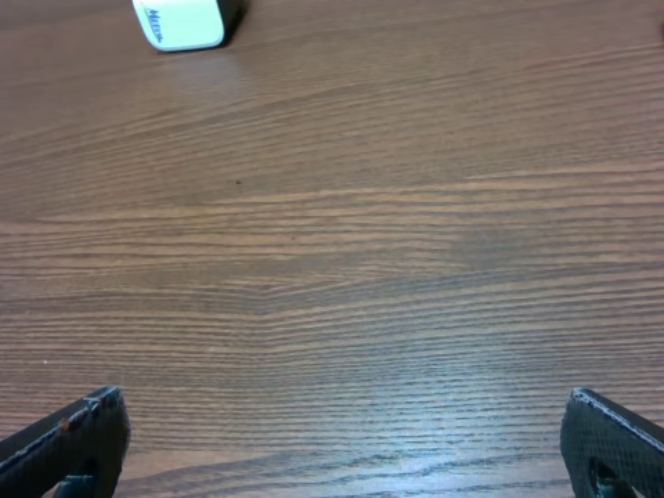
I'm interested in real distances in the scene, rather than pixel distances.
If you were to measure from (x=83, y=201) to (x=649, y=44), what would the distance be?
44.3 cm

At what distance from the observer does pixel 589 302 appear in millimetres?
215

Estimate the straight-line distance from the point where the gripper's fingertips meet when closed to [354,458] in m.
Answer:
0.114

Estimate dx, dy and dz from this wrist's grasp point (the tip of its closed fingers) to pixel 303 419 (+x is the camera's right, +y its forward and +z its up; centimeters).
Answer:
(-1.5, 11.4, -4.5)

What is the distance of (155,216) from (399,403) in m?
0.213

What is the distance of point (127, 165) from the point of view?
14.28 inches

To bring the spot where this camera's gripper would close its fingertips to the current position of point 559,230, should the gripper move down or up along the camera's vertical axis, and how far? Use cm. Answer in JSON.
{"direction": "up", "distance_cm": 4.5}

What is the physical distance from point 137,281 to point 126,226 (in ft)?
0.181

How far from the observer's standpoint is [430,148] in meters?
0.304

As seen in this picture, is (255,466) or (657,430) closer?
(657,430)

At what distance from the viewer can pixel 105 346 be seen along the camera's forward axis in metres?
0.257

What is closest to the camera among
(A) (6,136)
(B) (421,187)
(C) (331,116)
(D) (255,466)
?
(D) (255,466)

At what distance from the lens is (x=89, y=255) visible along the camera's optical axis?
1.005 ft

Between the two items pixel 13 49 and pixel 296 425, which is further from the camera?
pixel 13 49

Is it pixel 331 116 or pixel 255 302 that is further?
pixel 331 116

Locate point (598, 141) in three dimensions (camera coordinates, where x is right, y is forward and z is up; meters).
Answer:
(0.168, 0.278, 0.068)

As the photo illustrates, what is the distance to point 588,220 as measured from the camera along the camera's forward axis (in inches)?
9.58

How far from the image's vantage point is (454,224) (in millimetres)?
260

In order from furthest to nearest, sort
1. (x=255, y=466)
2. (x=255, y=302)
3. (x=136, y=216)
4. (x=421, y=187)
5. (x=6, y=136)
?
1. (x=6, y=136)
2. (x=136, y=216)
3. (x=421, y=187)
4. (x=255, y=302)
5. (x=255, y=466)

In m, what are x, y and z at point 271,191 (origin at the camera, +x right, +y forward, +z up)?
(-0.041, 0.309, 0.039)

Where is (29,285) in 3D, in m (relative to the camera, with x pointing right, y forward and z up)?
(-0.200, 0.299, -0.024)

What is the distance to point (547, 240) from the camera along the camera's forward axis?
9.50 inches

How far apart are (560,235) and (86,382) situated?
0.270m

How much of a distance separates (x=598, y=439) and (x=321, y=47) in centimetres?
40.8

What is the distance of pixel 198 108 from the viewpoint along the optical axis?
39.4cm

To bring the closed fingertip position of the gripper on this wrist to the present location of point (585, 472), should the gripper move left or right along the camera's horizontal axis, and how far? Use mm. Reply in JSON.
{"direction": "right", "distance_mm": 47}

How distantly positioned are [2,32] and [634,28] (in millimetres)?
753
